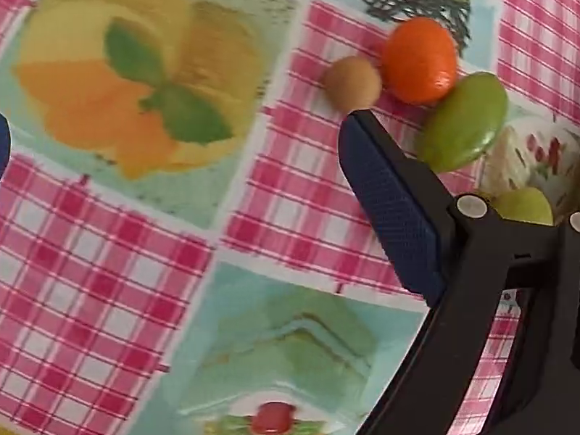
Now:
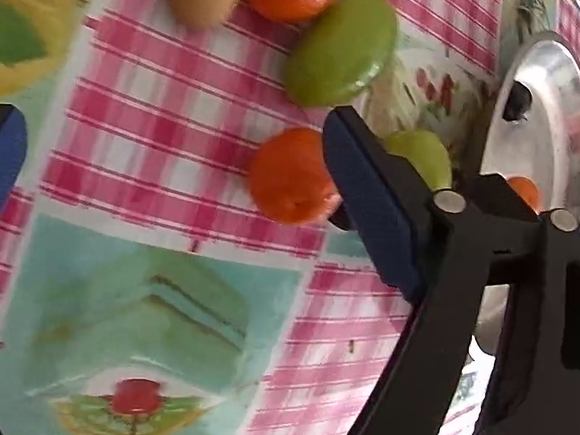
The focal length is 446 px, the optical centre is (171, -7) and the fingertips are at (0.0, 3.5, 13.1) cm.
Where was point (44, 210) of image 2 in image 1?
[223, 258]
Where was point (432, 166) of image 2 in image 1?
[534, 217]
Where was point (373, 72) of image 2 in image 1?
[487, 139]
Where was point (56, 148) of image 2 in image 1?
[237, 209]
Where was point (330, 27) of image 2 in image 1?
[452, 105]
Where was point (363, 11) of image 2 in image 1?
[479, 89]
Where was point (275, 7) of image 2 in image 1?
[409, 92]
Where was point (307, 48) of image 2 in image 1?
[434, 123]
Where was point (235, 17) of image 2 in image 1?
[379, 102]
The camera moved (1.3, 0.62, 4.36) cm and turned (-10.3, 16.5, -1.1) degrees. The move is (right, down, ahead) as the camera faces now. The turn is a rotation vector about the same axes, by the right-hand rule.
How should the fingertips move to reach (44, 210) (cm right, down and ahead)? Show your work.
Same point in image 1: (223, 258)
Lens distortion: too large to triangulate
Depth ≈ 13.1 cm
Right of the camera ≈ -4.2 cm
Down from the camera ≈ 7.2 cm
Offset = (right, down, depth) − fingertips = (-4.2, 7.2, 13.1) − (0.0, 3.5, 13.1) = (-4.2, 3.7, 0.0) cm
Is that point where the fingertips would close? no
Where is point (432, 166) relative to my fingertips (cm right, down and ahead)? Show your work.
Same point in image 1: (534, 217)
Lens distortion: too large to triangulate
Depth ≈ 15.4 cm
Right of the camera ≈ 11.0 cm
Down from the camera ≈ 7.3 cm
Offset = (right, down, depth) − fingertips = (11.0, 7.3, 15.4) − (0.0, 3.5, 13.1) = (11.0, 3.8, 2.3) cm
Is that point where the fingertips would close? no
